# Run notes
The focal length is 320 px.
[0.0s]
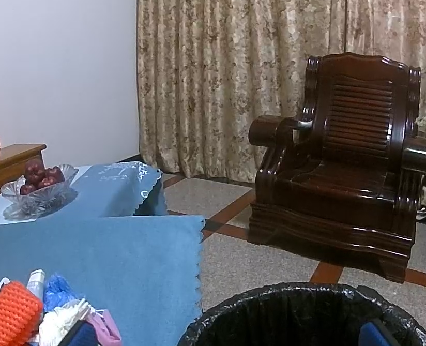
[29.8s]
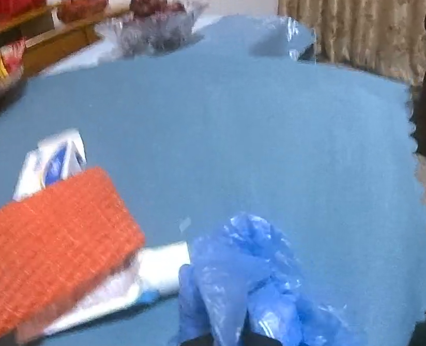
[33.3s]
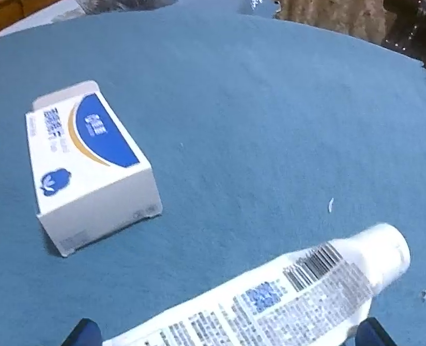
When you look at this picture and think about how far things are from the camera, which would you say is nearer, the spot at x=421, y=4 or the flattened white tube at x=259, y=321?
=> The flattened white tube at x=259, y=321 is in front.
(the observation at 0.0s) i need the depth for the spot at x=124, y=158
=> Depth: 2.62 m.
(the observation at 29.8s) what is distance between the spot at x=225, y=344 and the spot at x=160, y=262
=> About 0.09 m, straight-line.
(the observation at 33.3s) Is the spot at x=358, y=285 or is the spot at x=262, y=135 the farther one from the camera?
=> The spot at x=262, y=135 is the more distant one.
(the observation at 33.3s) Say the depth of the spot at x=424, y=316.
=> 0.12 m or so.
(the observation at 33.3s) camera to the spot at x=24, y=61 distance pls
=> About 0.35 m.
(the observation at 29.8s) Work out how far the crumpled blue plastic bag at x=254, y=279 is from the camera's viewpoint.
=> Around 0.11 m.
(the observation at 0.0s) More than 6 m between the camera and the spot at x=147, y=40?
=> no
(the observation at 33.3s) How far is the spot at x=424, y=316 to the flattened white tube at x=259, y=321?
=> Best guess: 0.09 m.
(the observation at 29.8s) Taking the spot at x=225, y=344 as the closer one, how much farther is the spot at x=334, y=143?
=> Roughly 0.20 m farther from the camera.
